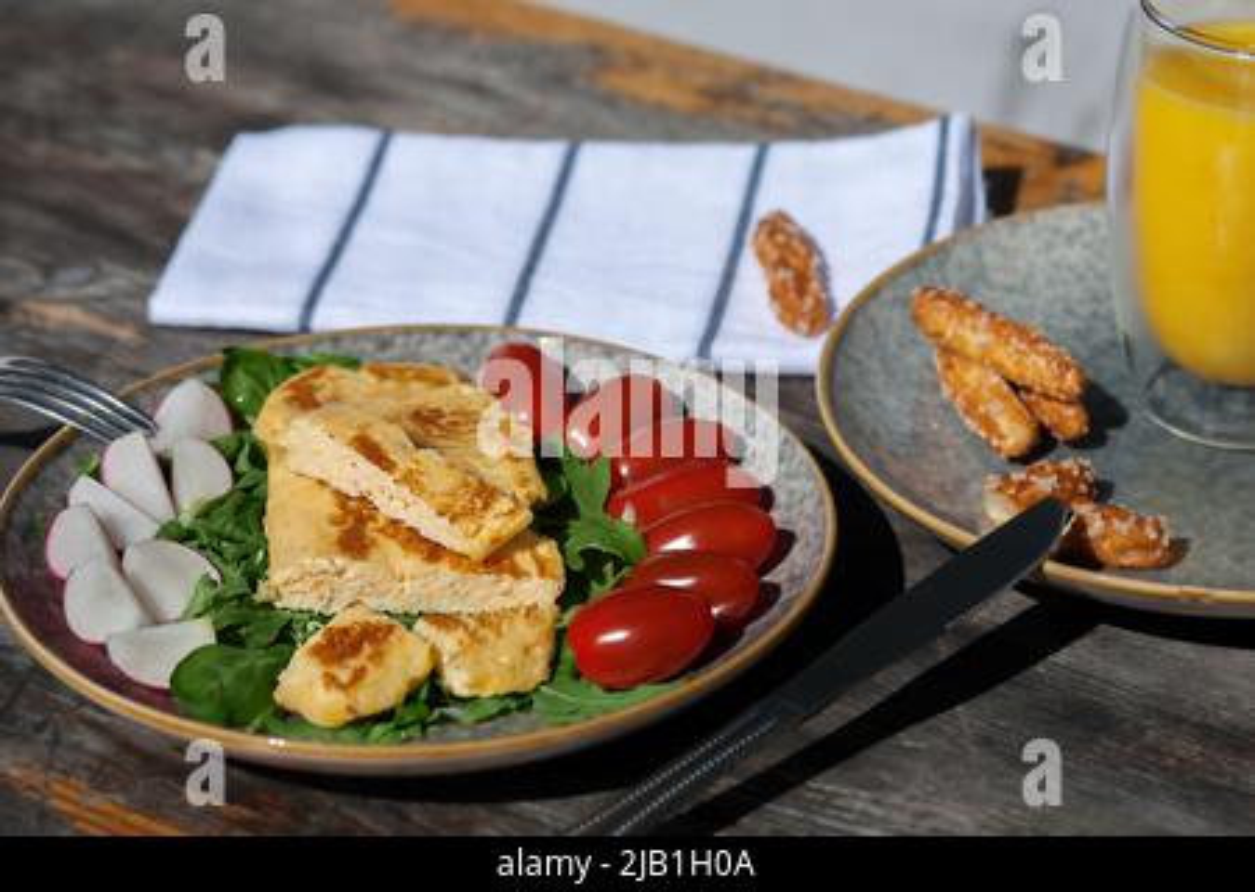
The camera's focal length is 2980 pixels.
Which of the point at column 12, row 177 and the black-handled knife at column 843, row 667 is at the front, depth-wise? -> The black-handled knife at column 843, row 667
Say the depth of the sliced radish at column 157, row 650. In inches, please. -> ~34.8 inches
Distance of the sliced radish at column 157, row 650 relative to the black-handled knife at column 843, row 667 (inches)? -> ~8.0 inches
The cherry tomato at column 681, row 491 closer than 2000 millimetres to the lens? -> Yes
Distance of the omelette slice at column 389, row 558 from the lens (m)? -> ~0.902 metres
